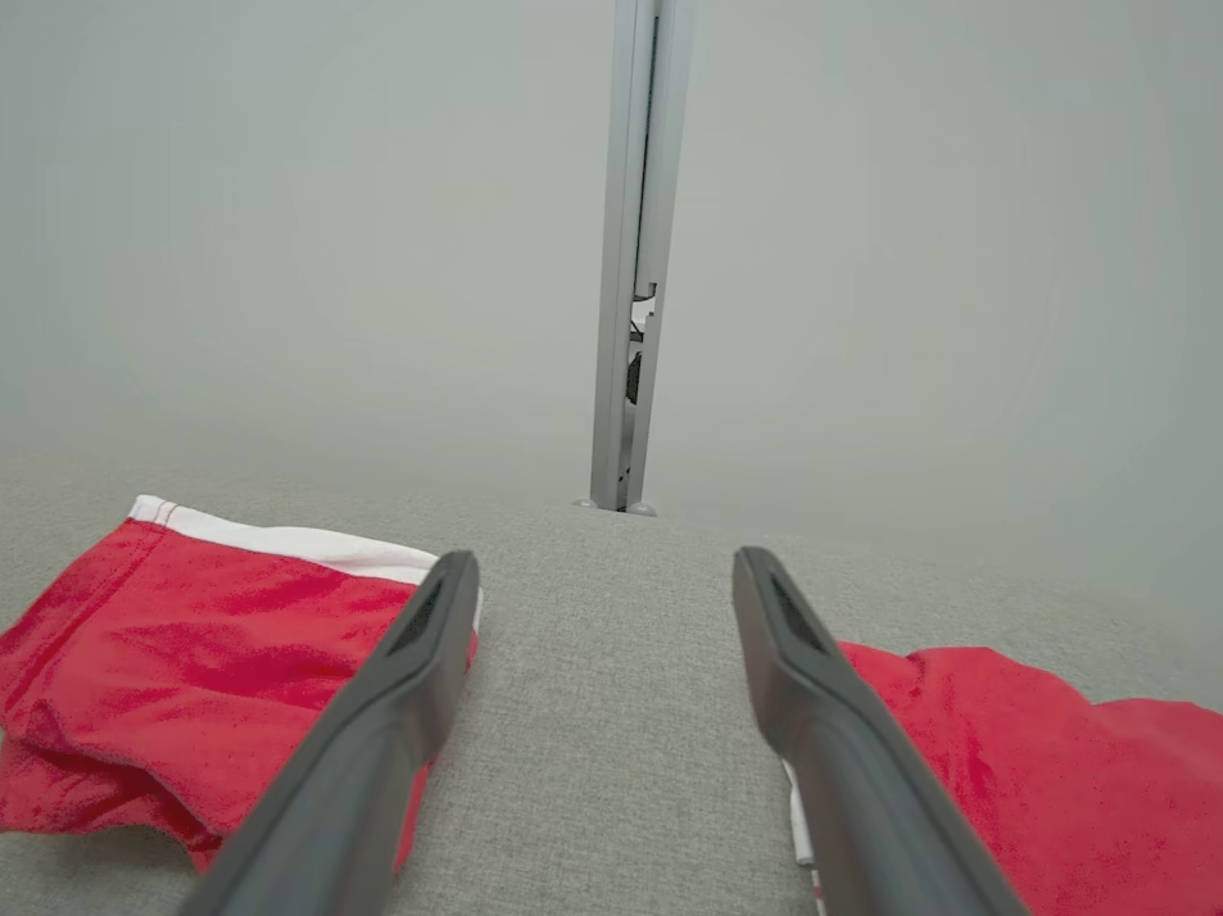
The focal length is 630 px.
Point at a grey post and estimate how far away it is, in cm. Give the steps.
Location: (623, 254)
Edges: (604, 253), (669, 257)
Size in pixels = sqrt((669 - 604)**2 + (257 - 253)**2) = 65 px
True size ~ 5.5 cm
Distance from the camera = focal length * true size / size in pixels = 630 * 5.5 / 65 = 53.3 cm
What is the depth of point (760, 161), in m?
0.492
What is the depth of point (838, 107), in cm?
46.7
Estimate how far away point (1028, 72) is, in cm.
43.6
